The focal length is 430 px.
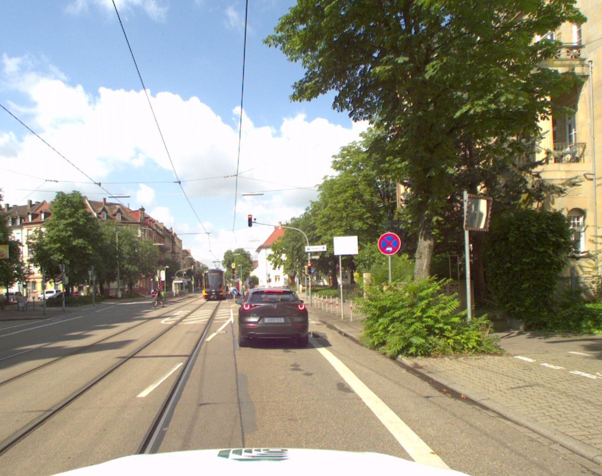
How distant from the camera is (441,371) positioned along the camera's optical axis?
310 inches

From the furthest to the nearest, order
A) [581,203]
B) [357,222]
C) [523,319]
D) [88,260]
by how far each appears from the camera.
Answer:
[88,260] → [357,222] → [581,203] → [523,319]

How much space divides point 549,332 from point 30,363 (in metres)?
12.4

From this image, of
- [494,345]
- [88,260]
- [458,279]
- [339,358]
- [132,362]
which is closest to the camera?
[132,362]

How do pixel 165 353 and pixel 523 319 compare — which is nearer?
pixel 165 353

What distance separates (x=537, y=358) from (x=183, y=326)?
11.9 metres

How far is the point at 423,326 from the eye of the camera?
9.65 m

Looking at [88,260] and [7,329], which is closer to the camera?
[7,329]

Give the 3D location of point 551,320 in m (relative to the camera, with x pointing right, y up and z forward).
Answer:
(6.43, -2.20, 12.09)

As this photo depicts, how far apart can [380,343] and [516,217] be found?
17.9 feet

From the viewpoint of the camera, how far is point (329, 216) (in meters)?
39.5

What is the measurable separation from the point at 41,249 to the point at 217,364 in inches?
2018

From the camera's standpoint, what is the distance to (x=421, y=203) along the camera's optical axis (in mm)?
10951

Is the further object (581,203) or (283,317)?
(581,203)

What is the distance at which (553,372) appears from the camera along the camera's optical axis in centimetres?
726

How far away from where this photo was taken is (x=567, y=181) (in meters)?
16.4

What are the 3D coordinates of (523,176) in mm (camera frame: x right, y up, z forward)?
(7661, 2012, 16777)

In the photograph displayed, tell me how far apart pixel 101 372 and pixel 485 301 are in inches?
528

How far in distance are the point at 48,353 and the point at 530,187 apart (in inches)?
656

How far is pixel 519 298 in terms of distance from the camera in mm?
12300

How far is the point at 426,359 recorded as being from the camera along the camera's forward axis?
8918 millimetres

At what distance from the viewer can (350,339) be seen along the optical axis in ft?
42.6

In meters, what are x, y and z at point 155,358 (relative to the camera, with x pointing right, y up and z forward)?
(-3.14, -2.54, 8.70)
